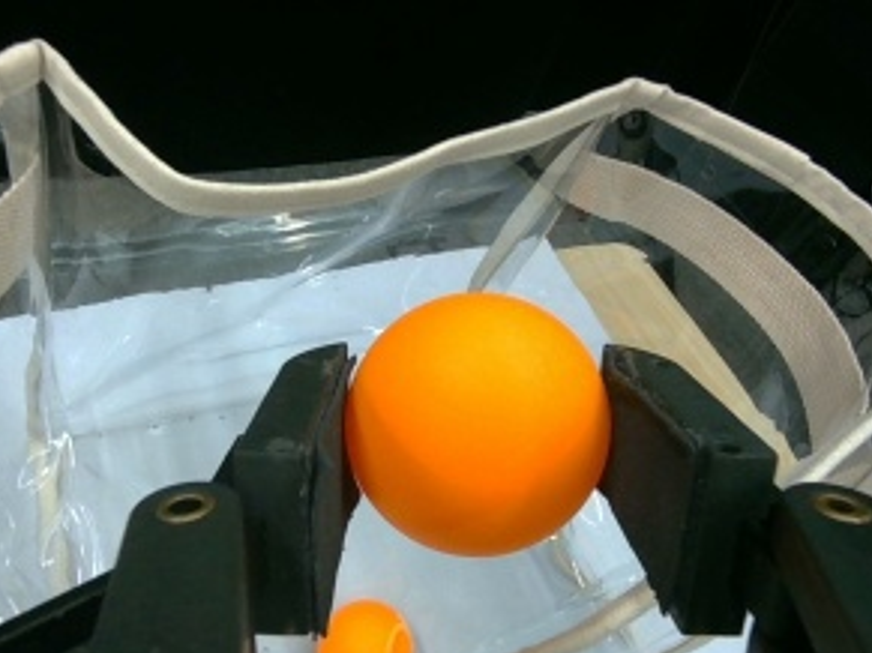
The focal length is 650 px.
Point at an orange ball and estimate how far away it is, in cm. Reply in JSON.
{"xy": [367, 645], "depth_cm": 26.2}
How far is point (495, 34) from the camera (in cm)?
113.3
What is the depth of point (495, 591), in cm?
32.2
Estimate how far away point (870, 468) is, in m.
0.195
